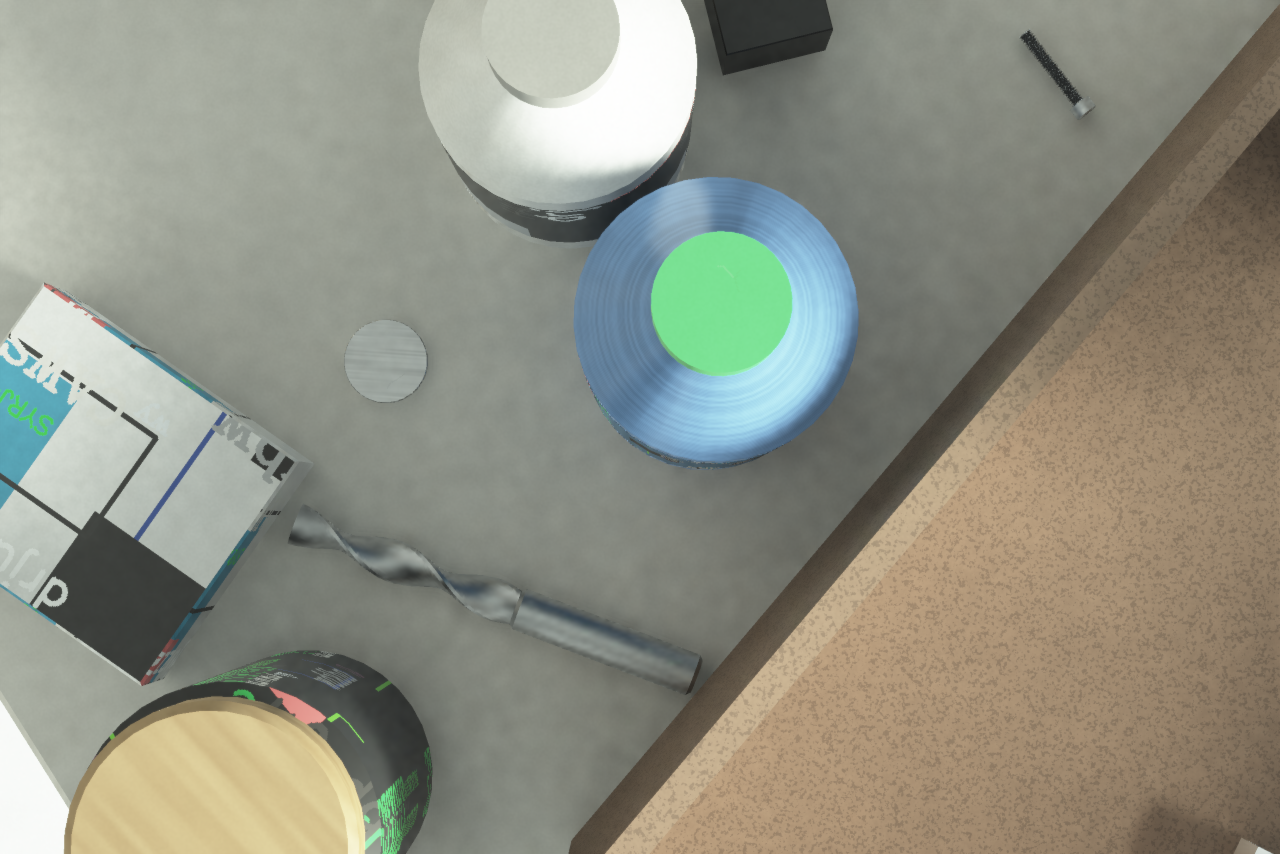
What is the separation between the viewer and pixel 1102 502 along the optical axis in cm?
64.6

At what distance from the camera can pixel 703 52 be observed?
0.654 m

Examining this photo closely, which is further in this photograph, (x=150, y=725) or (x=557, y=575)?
(x=557, y=575)

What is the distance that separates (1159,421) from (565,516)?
0.162 metres

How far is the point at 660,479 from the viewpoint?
2.131 ft

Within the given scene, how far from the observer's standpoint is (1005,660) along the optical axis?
2.115ft

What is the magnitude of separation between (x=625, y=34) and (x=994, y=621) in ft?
0.661

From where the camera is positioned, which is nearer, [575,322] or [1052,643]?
[575,322]

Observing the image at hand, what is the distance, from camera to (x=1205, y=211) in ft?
2.129

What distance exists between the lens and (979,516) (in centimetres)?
64.6

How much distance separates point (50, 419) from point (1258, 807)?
33.5 cm

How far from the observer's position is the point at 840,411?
0.650 meters

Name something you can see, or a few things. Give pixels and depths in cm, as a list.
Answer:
- box (124, 486): 62.0 cm
- coin (386, 361): 64.9 cm

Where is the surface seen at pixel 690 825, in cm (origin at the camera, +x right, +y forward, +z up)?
(1.4, 64.3, -10.6)

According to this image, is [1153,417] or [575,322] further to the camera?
[1153,417]

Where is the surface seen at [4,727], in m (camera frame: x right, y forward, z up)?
(-0.408, 1.546, -0.193)

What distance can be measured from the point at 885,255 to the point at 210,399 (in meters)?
0.184

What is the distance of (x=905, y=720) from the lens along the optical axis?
64.4 centimetres
